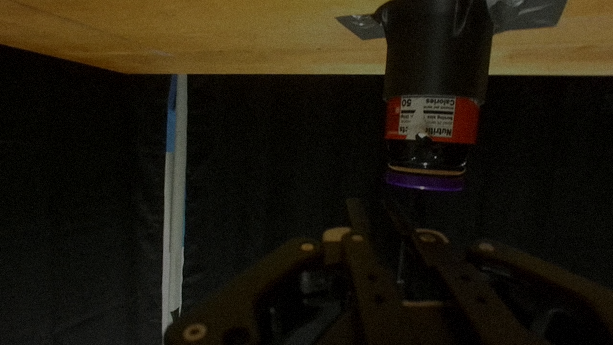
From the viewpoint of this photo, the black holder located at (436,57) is 0.256 m away.
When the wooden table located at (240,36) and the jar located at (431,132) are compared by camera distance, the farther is the wooden table.
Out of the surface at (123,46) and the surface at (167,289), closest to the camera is the surface at (123,46).
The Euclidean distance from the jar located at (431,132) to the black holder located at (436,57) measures 0.054 m.
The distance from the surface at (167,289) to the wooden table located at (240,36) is 0.702 m.
